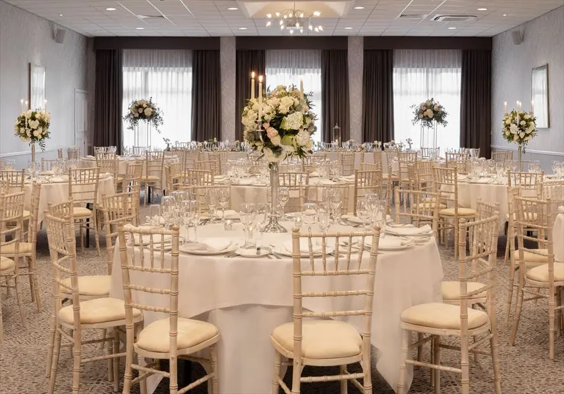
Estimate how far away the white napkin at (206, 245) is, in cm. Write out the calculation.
Edges: (182, 245), (230, 244)
Real size ≈ 27.6 cm
Apparent size = √((230 - 182)² + (245 - 244)²) = 48 px
Focal length ≈ 690 px
Distance = focal length × real size / apparent size = 690 × 27.6 / 48 = 396.8 cm
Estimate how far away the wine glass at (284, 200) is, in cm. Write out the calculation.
Edges: (283, 186), (283, 214)
Real size ≈ 20.1 cm
Apparent size = 214 - 186 = 28 px
Distance = focal length × real size / apparent size = 690 × 20.1 / 28 = 495.3 cm
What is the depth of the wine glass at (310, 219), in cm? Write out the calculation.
Edges: (309, 202), (309, 232)
Real size ≈ 18.8 cm
Apparent size = 232 - 202 = 30 px
Distance = focal length × real size / apparent size = 690 × 18.8 / 30 = 432.4 cm
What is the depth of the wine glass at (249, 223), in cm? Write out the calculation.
Edges: (247, 203), (247, 247)
Real size ≈ 26.0 cm
Apparent size = 247 - 203 = 44 px
Distance = focal length × real size / apparent size = 690 × 26.0 / 44 = 407.7 cm
